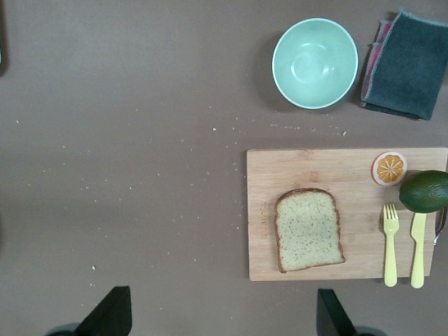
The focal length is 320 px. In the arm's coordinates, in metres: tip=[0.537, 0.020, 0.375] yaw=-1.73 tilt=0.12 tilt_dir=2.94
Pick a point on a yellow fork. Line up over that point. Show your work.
Yellow fork: at (390, 215)
Where the gripper would land: (239, 163)
Error right in the picture: about 0.253 m
Error up in the picture: about -0.089 m
Picture right, in the arm's axes = (cos(yaw), sin(yaw)) = (cos(-1.73), sin(-1.73)) = (-0.159, -0.987)
Picture up, in the arm's axes = (-sin(yaw), cos(yaw)) = (0.987, -0.159)
Move = error right * picture right + error up * picture up = 0.253 * (-0.159, -0.987) + (-0.089) * (0.987, -0.159) = (-0.128, -0.236) m
Target = tip + move = (0.537, 0.020) + (-0.128, -0.236) = (0.409, -0.216) m
Length of the move = sqrt((-0.128)^2 + (-0.236)^2) = 0.268 m
Lined up already (within 0.02 m)? 0.268 >= 0.02, so no
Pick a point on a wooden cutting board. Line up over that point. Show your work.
Wooden cutting board: at (341, 171)
Where the gripper would land: (239, 163)
Error right in the picture: about 0.167 m
Error up in the picture: about -0.014 m
Picture right, in the arm's axes = (cos(yaw), sin(yaw)) = (cos(-1.73), sin(-1.73)) = (-0.159, -0.987)
Picture up, in the arm's axes = (-sin(yaw), cos(yaw)) = (0.987, -0.159)
Move = error right * picture right + error up * picture up = 0.167 * (-0.159, -0.987) + (-0.014) * (0.987, -0.159) = (-0.040, -0.163) m
Target = tip + move = (0.537, 0.020) + (-0.040, -0.163) = (0.497, -0.143) m
Length of the move = sqrt((-0.040)^2 + (-0.163)^2) = 0.168 m
Lined up already (within 0.02 m)? 0.168 >= 0.02, so no
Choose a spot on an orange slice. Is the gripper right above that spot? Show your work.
Orange slice: at (390, 165)
Where the gripper would land: (239, 163)
Error right in the picture: about 0.245 m
Error up in the picture: about -0.002 m
Picture right, in the arm's axes = (cos(yaw), sin(yaw)) = (cos(-1.73), sin(-1.73)) = (-0.159, -0.987)
Picture up, in the arm's axes = (-sin(yaw), cos(yaw)) = (0.987, -0.159)
Move = error right * picture right + error up * picture up = 0.245 * (-0.159, -0.987) + (-0.002) * (0.987, -0.159) = (-0.041, -0.241) m
Target = tip + move = (0.537, 0.020) + (-0.041, -0.241) = (0.496, -0.221) m
Length of the move = sqrt((-0.041)^2 + (-0.241)^2) = 0.244 m
Lined up (within 0.02 m)? 0.244 >= 0.02, so no
